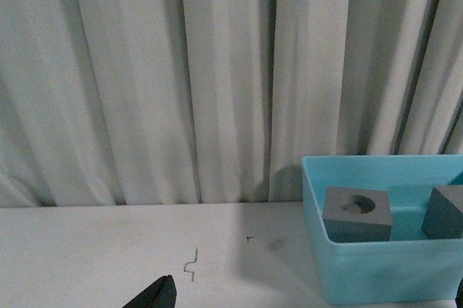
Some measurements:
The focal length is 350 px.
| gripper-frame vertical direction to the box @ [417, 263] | down |
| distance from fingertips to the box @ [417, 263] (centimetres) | 32.2 |
